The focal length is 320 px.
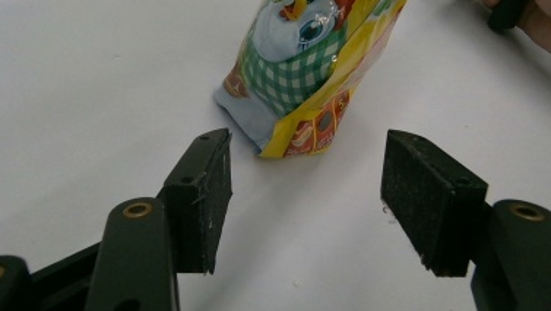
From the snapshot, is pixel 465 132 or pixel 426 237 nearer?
pixel 426 237

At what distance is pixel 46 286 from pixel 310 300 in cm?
11.4

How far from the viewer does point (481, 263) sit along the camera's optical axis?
0.229 ft

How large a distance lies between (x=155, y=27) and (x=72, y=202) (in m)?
0.120

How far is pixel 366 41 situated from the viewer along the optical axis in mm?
114

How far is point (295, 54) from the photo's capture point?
0.119 meters

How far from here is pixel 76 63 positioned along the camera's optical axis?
174 mm

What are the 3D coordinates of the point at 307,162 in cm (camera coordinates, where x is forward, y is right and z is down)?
(18.4, 1.9, 0.4)

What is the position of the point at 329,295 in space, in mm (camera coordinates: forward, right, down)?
(152, 26, 67)

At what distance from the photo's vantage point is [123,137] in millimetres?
162

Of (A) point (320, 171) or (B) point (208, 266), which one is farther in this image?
(A) point (320, 171)

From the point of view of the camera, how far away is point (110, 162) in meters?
0.154

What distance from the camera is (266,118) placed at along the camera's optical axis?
15.0 centimetres

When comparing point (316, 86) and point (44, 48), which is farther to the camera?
point (44, 48)

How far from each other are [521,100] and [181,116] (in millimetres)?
283

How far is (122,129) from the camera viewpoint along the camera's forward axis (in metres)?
0.163

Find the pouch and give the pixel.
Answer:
(310,62)

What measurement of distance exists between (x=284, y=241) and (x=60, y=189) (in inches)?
4.18
